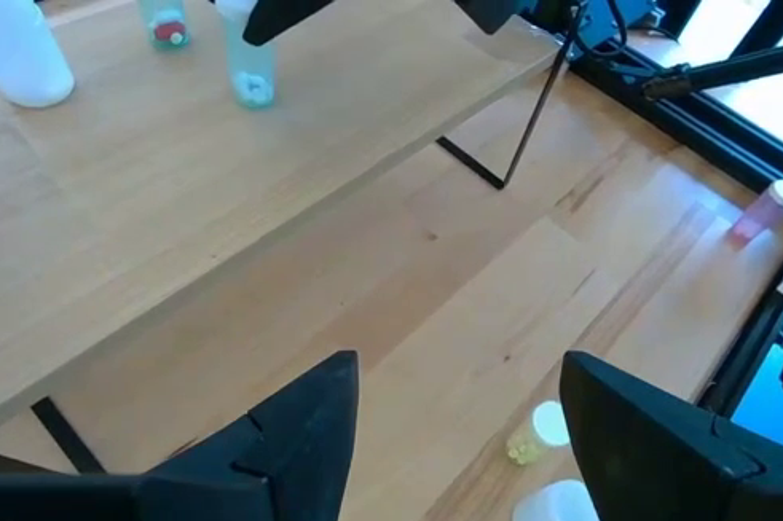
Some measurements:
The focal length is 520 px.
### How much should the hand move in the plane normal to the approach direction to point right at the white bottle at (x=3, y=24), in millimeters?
Left: 190 millimeters, up: 90 millimeters.

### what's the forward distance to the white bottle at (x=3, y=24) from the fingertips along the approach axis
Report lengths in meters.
0.156 meters.

